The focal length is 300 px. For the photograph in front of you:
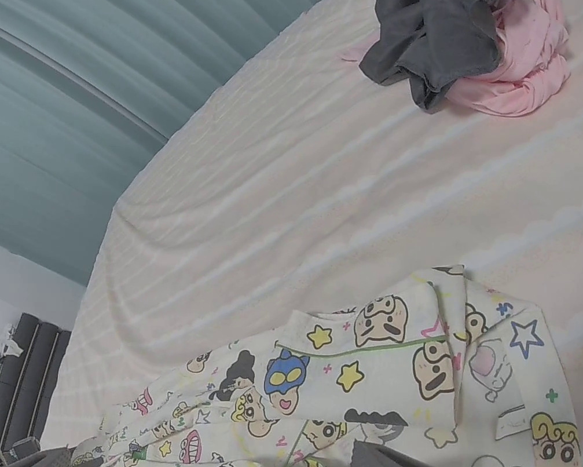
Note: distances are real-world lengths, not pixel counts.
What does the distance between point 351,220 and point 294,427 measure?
0.729 ft

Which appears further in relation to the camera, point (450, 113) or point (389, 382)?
point (450, 113)

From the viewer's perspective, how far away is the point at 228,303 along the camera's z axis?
39.3 centimetres

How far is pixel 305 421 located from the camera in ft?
0.76

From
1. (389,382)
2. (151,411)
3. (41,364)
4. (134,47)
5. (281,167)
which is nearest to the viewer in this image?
(389,382)

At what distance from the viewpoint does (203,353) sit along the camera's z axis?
0.36 m

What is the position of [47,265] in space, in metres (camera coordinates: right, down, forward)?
(-2.001, 0.181, 1.944)

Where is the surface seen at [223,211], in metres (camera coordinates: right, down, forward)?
(-0.122, -0.043, 0.550)

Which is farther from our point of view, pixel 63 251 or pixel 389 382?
pixel 63 251

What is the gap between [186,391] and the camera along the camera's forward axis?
319 mm

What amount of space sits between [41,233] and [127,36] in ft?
5.07

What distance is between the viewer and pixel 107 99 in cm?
131.2

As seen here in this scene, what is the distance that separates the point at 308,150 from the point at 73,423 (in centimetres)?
76.7

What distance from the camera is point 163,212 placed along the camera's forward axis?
2.542 ft

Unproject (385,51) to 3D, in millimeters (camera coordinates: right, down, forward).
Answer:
(135, -244, 395)

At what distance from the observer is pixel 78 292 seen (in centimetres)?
211.3

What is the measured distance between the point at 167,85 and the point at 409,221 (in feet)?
4.79

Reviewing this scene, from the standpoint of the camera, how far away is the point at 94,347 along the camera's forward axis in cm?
61.1

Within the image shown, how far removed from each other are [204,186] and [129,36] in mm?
1069

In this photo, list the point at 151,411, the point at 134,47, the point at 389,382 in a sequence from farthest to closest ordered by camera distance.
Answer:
1. the point at 134,47
2. the point at 151,411
3. the point at 389,382

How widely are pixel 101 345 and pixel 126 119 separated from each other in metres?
1.28

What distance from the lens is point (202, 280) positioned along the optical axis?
1.523ft

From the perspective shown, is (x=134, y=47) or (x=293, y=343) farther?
(x=134, y=47)
